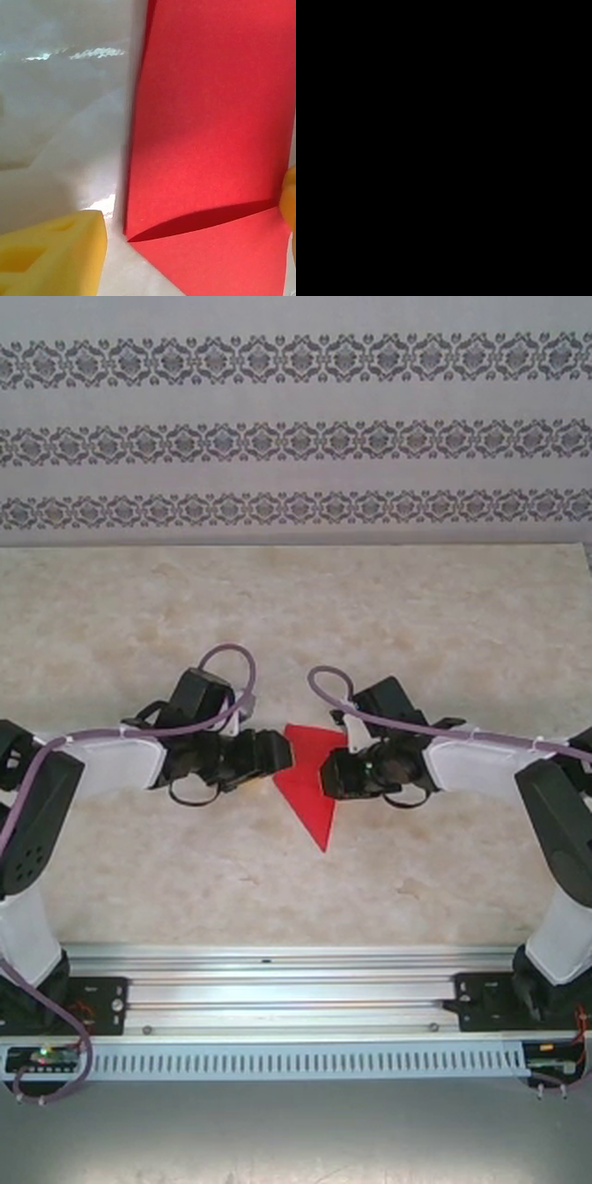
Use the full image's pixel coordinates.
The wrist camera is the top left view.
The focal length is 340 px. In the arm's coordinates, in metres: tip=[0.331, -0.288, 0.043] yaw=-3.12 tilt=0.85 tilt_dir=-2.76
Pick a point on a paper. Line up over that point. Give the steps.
Paper: at (220, 93)
Going straight down, the gripper lands at: (142, 197)
Error right in the image ≈ 0.038 m
Error up in the image ≈ 0.031 m
Image right, in the arm's axes = (cos(yaw), sin(yaw)) = (cos(-3.12), sin(-3.12)) = (-1.000, -0.022)
Image up, in the arm's axes = (-sin(yaw), cos(yaw)) = (0.022, -1.000)
Move = error right · image right + error up · image up = 0.038 · (-1.000, -0.022) + 0.031 · (0.022, -1.000) = (-0.037, -0.032) m
Goal = tip + move = (0.331, -0.288) + (-0.037, -0.032) = (0.294, -0.320) m
Distance to move = √((-0.037)² + (-0.032)²) = 0.049 m
Lined up before moving (within 0.02 m)? 0.049 ≥ 0.02, so no
